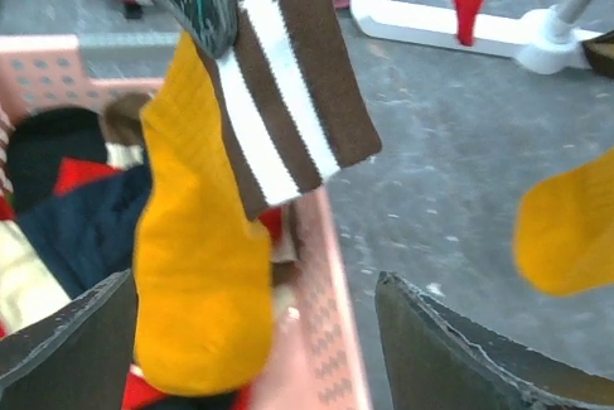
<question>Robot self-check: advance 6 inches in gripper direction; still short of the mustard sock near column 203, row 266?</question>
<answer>no</answer>
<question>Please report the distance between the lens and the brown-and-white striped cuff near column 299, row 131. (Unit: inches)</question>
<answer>around 7.0 inches</answer>
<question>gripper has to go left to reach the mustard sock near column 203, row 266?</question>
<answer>yes</answer>
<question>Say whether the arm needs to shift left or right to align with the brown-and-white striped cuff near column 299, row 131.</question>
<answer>right</answer>
